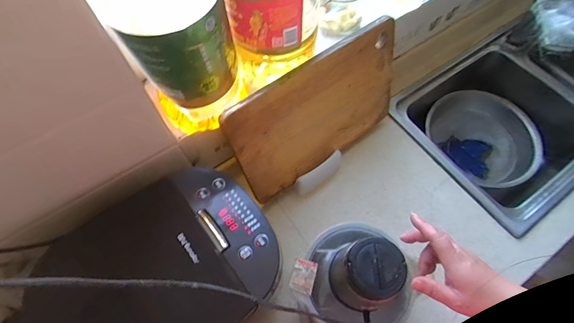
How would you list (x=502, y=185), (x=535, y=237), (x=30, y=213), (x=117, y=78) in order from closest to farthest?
(x=117, y=78)
(x=30, y=213)
(x=535, y=237)
(x=502, y=185)

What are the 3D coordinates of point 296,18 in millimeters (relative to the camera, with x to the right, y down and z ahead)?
(14, -211, 469)

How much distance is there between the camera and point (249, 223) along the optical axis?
1.585 feet

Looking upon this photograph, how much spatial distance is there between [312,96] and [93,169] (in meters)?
0.393

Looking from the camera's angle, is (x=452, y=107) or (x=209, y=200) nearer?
(x=209, y=200)

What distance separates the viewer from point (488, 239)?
2.283 ft

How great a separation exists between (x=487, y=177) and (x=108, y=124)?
99.1cm

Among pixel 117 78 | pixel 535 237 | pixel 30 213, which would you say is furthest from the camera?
pixel 535 237

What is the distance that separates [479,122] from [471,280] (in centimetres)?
80.2

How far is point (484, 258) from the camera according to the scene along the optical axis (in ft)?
2.243

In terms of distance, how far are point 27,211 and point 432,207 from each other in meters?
0.762

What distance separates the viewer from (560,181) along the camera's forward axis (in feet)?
2.451

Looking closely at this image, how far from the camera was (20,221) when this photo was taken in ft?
1.514

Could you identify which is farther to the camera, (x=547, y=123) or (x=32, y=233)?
(x=547, y=123)

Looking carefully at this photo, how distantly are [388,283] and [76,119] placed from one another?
465mm

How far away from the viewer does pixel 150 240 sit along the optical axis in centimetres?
58.5

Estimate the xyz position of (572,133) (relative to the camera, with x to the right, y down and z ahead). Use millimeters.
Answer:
(799, -77, 890)

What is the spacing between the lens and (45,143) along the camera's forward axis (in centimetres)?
44.2

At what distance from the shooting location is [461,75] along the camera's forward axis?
1057 mm

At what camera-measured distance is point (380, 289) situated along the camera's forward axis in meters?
0.388

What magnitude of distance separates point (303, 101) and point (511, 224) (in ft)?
1.770

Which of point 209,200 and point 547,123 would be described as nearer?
point 209,200

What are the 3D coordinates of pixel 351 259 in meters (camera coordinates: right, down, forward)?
(0.081, 0.123, 0.400)
